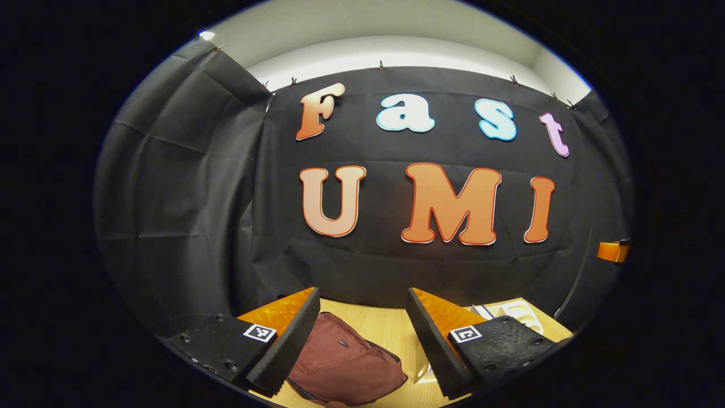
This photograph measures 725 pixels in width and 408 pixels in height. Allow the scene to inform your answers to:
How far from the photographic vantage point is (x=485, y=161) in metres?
0.554

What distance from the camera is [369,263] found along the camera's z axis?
693 mm

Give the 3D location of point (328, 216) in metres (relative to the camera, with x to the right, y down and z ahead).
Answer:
(-0.139, 0.043, 0.744)

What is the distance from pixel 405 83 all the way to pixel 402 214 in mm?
703

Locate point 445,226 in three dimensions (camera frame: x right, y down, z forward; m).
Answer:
(0.297, 0.078, 0.592)

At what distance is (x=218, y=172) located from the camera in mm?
591

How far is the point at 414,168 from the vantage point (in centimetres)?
62.0

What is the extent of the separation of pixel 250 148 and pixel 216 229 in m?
0.469

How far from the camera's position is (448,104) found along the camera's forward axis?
0.600 metres

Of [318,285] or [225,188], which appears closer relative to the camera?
[225,188]

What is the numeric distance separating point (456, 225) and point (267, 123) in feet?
3.571

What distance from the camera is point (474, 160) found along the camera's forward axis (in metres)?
0.568

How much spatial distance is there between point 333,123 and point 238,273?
0.901 m

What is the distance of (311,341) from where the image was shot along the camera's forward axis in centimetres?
36.6

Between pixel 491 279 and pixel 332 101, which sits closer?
pixel 491 279

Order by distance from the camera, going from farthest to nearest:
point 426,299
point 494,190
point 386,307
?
point 386,307
point 494,190
point 426,299

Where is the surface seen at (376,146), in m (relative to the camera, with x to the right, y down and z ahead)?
(0.058, -0.275, 0.681)

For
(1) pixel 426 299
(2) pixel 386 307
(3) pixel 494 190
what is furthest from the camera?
(2) pixel 386 307

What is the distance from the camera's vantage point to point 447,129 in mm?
602

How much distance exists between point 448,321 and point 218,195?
837 mm

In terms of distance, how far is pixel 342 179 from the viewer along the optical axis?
28.17 inches

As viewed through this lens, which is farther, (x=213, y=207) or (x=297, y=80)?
(x=297, y=80)

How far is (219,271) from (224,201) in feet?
1.103
